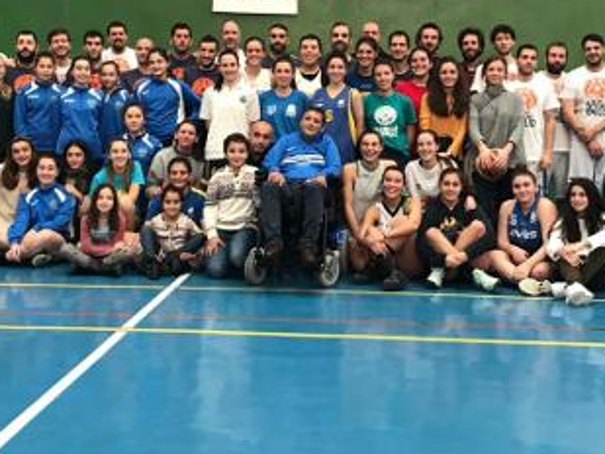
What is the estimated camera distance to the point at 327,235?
294 inches

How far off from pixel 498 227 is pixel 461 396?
3124 mm

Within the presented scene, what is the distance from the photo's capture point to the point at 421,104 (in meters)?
7.84

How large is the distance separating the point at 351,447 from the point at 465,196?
382 centimetres

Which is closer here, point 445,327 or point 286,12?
point 445,327

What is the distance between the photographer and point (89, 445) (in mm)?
3710

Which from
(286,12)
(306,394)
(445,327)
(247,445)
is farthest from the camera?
(286,12)

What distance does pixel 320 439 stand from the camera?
3851 mm

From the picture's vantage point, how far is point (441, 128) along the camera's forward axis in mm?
7778

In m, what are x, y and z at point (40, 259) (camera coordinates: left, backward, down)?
(1.98, -7.75, 0.24)

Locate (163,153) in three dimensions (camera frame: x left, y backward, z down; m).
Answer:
(1.08, -7.91, -0.57)

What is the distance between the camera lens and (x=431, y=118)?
779 centimetres

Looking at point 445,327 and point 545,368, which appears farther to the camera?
point 445,327

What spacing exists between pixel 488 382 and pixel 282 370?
94 centimetres

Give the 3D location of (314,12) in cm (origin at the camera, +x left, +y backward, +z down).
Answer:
(-13, -1089, -230)

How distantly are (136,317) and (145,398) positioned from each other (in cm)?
167

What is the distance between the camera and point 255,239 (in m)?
7.37

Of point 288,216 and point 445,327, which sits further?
point 288,216

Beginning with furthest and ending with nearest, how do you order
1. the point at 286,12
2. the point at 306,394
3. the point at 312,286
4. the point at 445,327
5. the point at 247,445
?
1. the point at 286,12
2. the point at 312,286
3. the point at 445,327
4. the point at 306,394
5. the point at 247,445

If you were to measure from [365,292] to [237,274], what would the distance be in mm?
1049

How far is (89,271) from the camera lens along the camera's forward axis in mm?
7529

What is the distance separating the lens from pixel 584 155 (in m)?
8.21

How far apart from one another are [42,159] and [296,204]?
1978 mm
